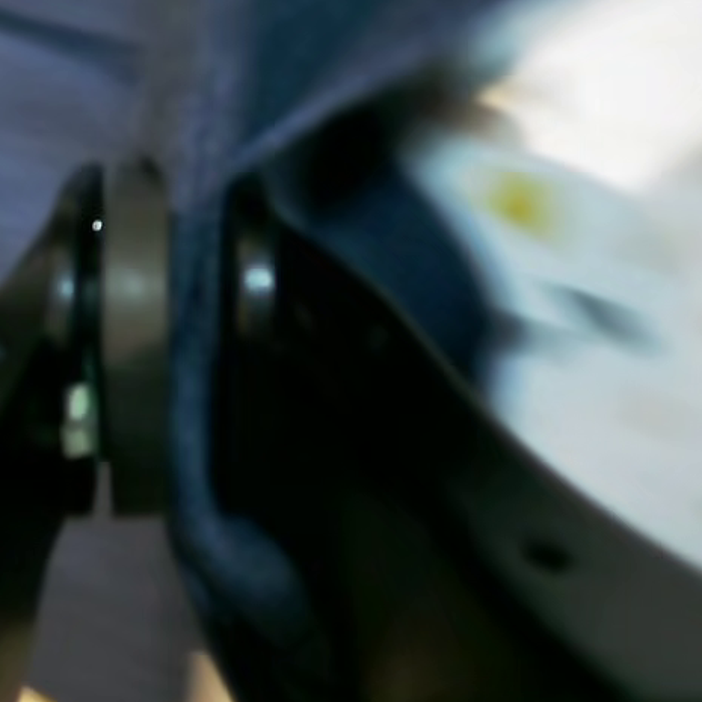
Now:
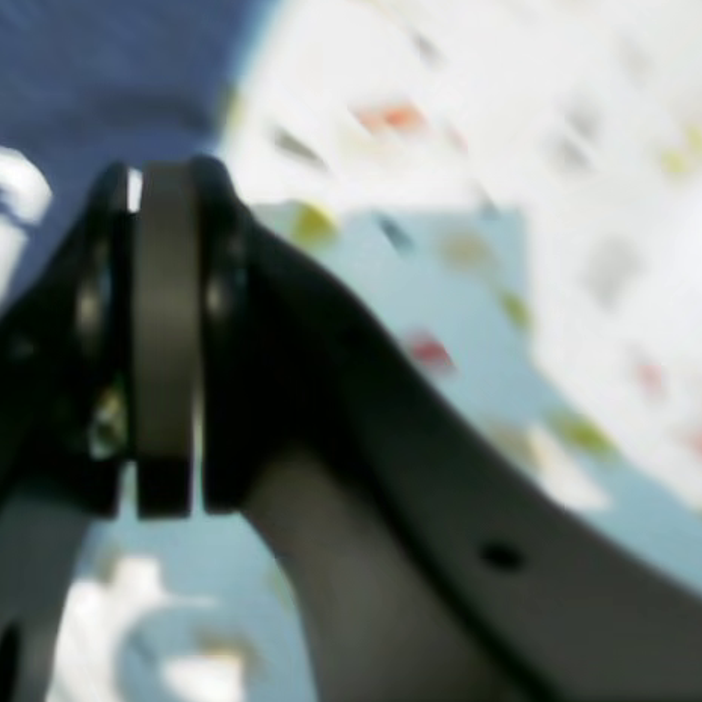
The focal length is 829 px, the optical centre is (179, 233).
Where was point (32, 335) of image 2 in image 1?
on the gripper
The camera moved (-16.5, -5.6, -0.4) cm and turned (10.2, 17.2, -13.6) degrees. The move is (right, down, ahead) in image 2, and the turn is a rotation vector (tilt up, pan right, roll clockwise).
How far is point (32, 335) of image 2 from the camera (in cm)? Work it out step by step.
In image 1: it moves with the camera, so can't triangulate
Depth by eye ~ 8.4 cm
